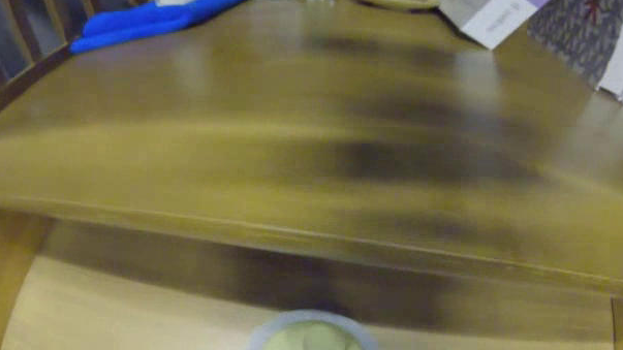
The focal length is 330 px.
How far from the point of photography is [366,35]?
0.655 feet

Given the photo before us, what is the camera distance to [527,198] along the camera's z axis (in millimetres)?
95

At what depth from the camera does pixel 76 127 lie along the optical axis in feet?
0.450

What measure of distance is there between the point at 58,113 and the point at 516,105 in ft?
0.821

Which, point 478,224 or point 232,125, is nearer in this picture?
point 478,224

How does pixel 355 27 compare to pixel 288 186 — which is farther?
pixel 355 27

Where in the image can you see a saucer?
(395,2)

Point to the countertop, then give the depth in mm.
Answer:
[306, 137], 113 mm

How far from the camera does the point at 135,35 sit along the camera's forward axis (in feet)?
0.783

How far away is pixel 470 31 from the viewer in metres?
0.209

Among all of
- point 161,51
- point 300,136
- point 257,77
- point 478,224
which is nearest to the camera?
point 478,224

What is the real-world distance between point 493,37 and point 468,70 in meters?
0.082

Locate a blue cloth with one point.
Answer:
(156, 18)

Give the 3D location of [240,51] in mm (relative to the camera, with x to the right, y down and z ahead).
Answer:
(-39, -86, 179)

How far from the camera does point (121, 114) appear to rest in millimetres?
139

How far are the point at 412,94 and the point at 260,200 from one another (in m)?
0.090

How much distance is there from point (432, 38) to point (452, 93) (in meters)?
0.096

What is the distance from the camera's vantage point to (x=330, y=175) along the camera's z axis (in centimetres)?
10.1

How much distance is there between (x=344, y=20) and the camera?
0.747ft

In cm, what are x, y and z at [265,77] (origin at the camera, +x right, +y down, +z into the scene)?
(-2.1, -5.3, 14.9)
